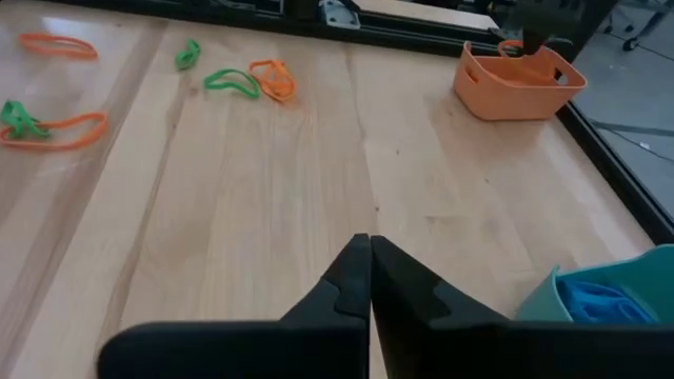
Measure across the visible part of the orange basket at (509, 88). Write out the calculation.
Physical span ≈ 16.6 cm
Opposite edges: (454, 82), (584, 78)
Span in the image = sqrt((584 - 454)^2 + (82 - 78)^2) = 130 px
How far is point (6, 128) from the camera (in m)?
0.285
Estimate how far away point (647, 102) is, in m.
2.614
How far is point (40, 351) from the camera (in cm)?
19.7
